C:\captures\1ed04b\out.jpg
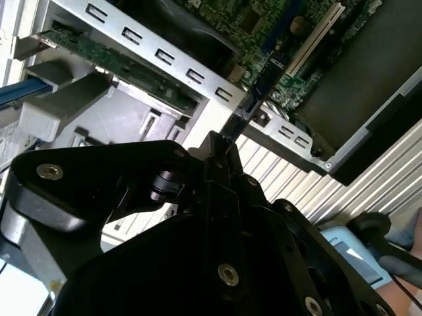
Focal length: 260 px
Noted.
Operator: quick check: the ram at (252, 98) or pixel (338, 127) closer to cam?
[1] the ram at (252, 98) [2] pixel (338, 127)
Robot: [1]
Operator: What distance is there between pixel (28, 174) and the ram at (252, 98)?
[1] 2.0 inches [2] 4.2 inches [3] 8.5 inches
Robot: [2]
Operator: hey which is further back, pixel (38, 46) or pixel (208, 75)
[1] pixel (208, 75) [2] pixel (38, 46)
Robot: [2]
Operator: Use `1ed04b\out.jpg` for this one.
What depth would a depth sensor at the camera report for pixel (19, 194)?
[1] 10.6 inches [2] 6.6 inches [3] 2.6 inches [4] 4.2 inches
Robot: [3]
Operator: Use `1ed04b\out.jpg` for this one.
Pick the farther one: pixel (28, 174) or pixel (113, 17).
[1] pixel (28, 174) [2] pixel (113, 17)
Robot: [2]
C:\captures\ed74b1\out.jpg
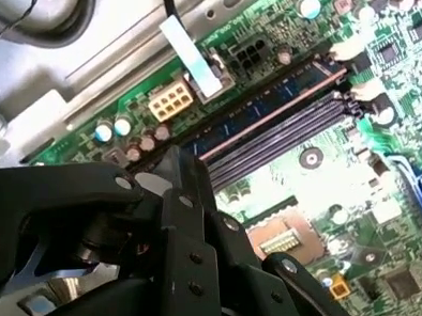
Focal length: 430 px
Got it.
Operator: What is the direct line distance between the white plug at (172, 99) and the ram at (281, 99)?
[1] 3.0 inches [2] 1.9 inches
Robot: [2]
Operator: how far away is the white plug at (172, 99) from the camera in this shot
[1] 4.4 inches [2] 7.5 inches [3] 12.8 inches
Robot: [2]
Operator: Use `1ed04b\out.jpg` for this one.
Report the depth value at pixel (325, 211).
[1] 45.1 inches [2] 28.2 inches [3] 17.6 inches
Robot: [3]
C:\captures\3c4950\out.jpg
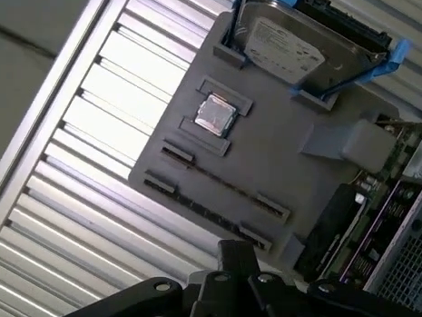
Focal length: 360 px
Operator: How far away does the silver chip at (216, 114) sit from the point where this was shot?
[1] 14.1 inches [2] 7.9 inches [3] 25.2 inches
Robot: [1]
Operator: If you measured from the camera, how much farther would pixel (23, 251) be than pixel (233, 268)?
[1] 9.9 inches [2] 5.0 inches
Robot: [1]
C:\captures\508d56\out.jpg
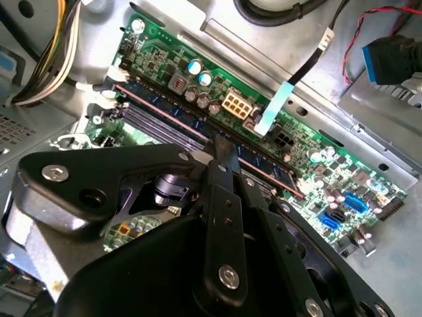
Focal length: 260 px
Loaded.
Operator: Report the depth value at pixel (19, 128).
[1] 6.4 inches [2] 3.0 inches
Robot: [1]
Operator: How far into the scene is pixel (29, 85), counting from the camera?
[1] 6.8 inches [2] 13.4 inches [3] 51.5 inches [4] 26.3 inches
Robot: [1]
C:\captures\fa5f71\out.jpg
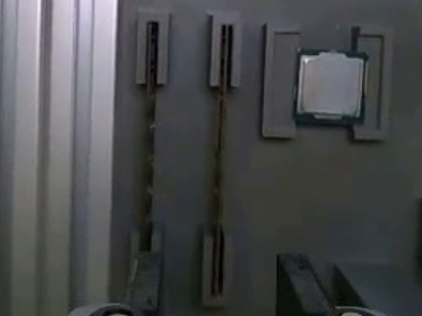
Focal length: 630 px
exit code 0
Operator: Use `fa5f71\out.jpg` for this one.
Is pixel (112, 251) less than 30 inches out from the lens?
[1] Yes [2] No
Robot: [1]
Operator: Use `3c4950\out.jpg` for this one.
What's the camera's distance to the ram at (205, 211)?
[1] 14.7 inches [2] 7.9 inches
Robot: [1]
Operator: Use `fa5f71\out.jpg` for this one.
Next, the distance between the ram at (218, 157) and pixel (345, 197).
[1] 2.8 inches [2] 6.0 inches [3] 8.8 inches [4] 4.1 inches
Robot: [1]
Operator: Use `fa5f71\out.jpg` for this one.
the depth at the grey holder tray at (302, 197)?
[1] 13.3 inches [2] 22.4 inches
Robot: [1]
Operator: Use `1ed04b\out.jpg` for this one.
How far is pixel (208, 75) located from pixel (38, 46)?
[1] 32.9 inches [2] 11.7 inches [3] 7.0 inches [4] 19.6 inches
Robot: [3]
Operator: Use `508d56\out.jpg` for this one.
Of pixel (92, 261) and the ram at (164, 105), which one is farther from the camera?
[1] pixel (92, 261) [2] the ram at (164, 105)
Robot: [2]
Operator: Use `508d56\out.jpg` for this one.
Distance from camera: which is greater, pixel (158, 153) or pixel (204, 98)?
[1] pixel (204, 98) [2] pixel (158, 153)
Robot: [1]
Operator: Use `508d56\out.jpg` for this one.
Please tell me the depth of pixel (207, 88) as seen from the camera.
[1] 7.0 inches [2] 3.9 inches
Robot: [1]
